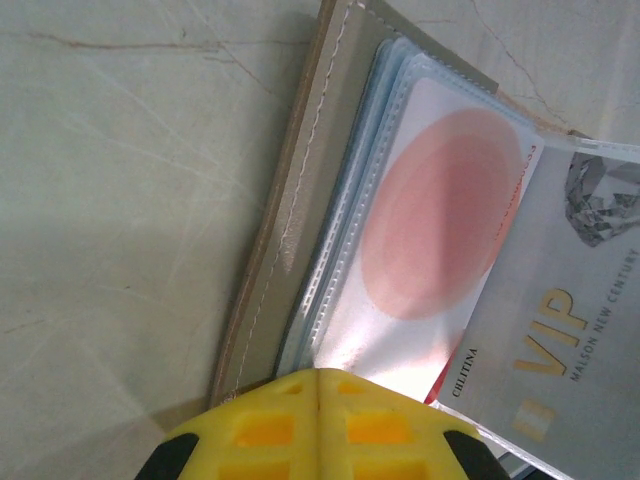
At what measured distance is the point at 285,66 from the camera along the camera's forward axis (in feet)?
0.24

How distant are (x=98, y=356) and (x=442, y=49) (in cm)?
9.8

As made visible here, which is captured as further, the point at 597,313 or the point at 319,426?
the point at 597,313

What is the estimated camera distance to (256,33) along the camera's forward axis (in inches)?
2.67

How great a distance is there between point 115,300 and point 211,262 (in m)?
0.02

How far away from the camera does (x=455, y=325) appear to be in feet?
0.37

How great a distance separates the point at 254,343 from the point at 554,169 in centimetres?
9.1

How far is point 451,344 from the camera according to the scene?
117mm

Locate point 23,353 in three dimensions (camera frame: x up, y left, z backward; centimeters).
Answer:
(-1.8, 4.6, -6.2)

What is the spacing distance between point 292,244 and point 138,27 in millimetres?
43

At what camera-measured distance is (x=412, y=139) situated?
7.9cm

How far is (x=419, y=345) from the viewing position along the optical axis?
0.352ft

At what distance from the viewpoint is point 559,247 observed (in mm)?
105

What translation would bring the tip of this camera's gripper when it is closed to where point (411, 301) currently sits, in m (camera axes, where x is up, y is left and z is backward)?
(0.020, -0.023, -0.005)

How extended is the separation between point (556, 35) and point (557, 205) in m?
0.06

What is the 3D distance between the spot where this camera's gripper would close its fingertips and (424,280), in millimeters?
37

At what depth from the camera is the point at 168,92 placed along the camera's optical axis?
0.06 meters

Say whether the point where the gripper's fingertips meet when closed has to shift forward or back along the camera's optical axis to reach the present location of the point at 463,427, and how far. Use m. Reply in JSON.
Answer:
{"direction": "back", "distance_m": 0.029}

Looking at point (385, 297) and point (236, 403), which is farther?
point (385, 297)

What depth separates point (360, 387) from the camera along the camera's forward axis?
7.9cm

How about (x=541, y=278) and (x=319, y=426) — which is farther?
(x=541, y=278)

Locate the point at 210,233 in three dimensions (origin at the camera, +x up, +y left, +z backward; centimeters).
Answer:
(0.1, 2.0, -7.4)

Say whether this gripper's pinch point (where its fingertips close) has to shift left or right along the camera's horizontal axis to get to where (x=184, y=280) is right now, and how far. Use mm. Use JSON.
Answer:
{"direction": "left", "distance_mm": 25}

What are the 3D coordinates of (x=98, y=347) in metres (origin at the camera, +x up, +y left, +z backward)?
(-0.019, 0.038, -0.069)
